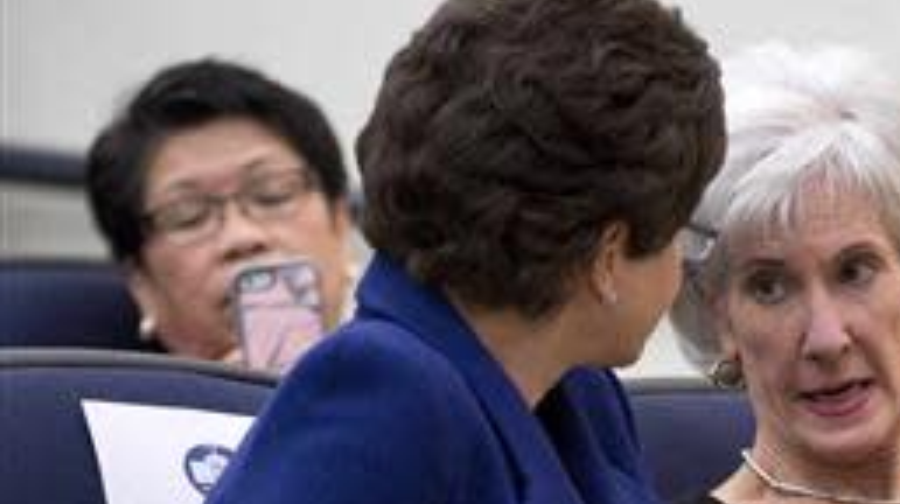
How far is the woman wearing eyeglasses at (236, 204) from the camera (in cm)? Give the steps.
Opposite edges: (219, 59), (219, 361)
Actual size ≈ 32.3 cm
Apparent size = 361 − 59 = 302 px
Focal length ≈ 7390 px
Distance = focal length × actual size / apparent size = 7390 × 32.3 / 302 = 790.4 cm
